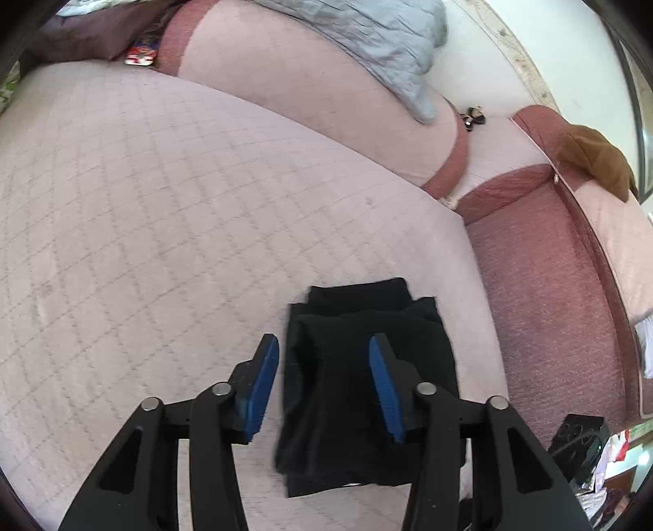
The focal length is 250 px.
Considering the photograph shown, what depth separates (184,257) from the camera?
0.199 meters

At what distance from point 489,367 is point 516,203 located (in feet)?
1.699

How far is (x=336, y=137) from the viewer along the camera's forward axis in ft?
1.559

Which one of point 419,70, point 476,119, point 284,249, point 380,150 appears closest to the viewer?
point 284,249

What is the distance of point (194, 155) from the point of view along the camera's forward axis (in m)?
0.249

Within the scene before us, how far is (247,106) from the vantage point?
1.171 feet

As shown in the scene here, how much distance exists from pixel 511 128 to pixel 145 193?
0.952 meters

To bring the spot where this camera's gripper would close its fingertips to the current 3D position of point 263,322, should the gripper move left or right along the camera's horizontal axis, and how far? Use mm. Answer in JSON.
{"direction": "left", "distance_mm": 55}

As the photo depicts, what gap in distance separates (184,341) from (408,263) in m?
0.327

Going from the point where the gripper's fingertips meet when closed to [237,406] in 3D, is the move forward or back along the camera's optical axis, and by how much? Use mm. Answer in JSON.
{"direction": "back", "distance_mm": 61}

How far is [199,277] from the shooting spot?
20.1cm

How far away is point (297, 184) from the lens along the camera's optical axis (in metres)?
0.321

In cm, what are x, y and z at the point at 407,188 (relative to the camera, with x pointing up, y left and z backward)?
(19.5, -18.6, -52.3)

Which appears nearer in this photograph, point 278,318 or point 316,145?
point 278,318

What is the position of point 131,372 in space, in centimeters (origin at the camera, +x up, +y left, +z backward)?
(-7.3, 14.4, -13.4)

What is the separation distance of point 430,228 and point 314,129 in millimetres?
319

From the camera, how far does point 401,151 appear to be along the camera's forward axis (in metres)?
0.501

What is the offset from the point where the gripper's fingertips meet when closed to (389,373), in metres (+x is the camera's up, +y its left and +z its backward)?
(-0.002, -0.024, 0.045)

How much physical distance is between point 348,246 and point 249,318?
0.164 metres

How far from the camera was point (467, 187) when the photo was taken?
596 millimetres

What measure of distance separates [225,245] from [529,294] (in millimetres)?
676

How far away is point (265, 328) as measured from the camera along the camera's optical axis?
0.216 meters

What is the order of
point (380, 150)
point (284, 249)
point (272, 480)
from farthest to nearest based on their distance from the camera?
point (380, 150)
point (284, 249)
point (272, 480)

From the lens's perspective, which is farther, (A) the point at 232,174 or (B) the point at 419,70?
(B) the point at 419,70

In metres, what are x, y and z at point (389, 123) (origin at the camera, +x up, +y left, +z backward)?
(0.319, -0.136, -0.449)

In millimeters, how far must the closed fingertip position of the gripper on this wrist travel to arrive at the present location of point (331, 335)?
58

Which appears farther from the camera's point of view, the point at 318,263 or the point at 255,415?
the point at 318,263
